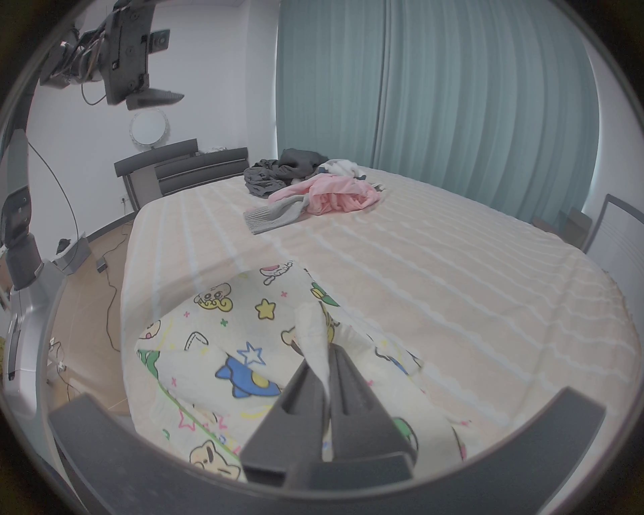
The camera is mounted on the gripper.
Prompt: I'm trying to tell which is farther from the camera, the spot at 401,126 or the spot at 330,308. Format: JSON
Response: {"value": "spot at 401,126"}

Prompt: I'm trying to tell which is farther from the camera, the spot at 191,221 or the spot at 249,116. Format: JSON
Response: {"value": "spot at 249,116"}

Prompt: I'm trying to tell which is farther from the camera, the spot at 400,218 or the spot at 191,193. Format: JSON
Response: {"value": "spot at 191,193"}

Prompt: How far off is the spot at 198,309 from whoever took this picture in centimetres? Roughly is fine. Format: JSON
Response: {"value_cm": 15}

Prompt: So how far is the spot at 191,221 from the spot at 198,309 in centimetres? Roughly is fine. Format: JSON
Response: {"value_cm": 40}

